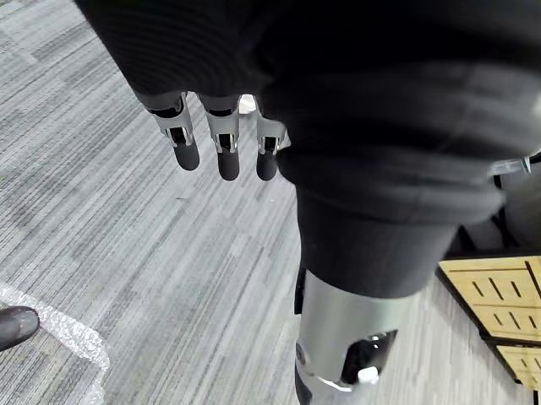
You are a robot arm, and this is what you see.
- Which is closer to where the photo was taken from, the spot at (26, 315) or the spot at (33, 66)?
- The nearer one is the spot at (26, 315).
- The spot at (351, 269) nearer to the lens than the spot at (143, 132)? (yes/no)
- Yes
- Say the depth of the spot at (107, 241). I need it in millimetres.
- Roughly 551 mm from the viewpoint.
- How far into the scene is the spot at (112, 156), counting from the camera in millimetres?
- The depth is 591 mm.
- Find the depth of the spot at (186, 44). I need it in millimetres.
- That's 69 mm.
- how far apart the spot at (112, 156) and the spot at (107, 241)
I need it in millimetres.
- Around 197 mm.
